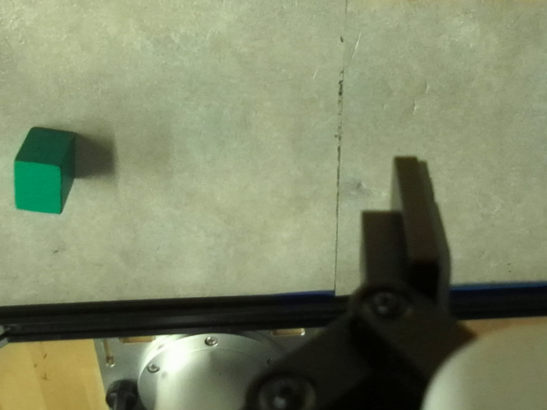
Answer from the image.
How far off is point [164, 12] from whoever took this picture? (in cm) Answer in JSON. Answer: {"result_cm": 40.0}
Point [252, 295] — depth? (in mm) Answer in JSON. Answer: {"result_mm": 534}
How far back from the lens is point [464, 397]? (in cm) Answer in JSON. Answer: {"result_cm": 7.3}
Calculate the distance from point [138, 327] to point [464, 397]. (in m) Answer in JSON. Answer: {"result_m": 0.481}
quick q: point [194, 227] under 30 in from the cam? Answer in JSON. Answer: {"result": true}
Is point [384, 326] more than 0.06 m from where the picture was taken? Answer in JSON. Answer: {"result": true}
